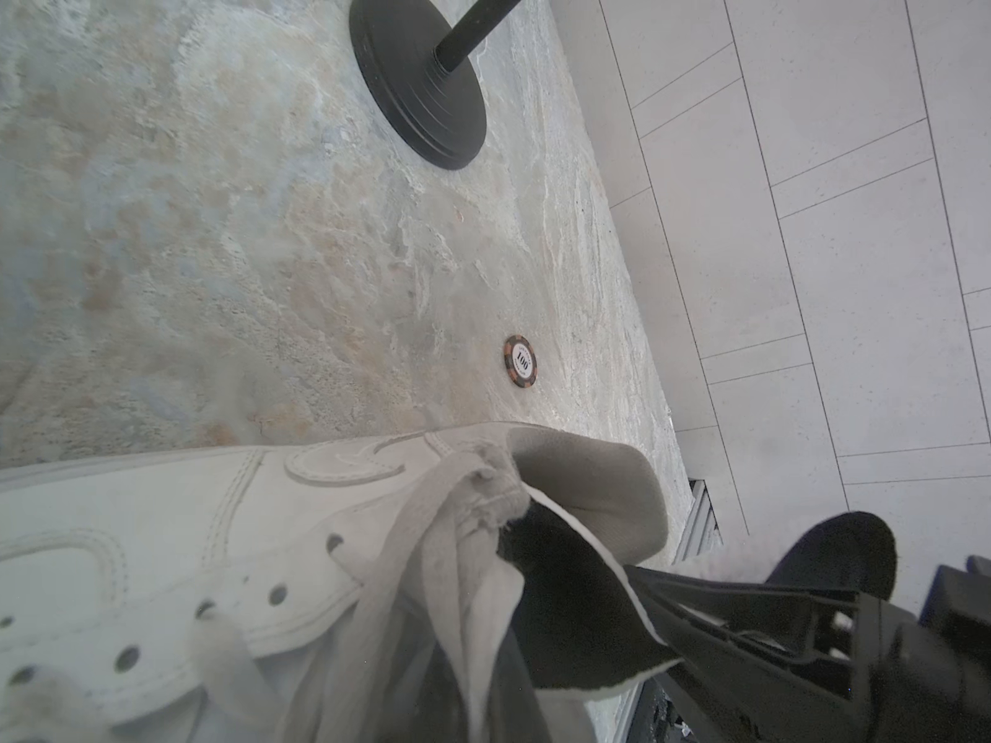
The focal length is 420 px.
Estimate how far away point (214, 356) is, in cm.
16.0
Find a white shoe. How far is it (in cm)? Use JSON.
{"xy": [118, 555], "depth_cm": 11.7}
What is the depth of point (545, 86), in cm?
45.3
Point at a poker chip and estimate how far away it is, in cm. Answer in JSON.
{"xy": [519, 351], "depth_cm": 32.2}
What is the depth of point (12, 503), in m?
0.116
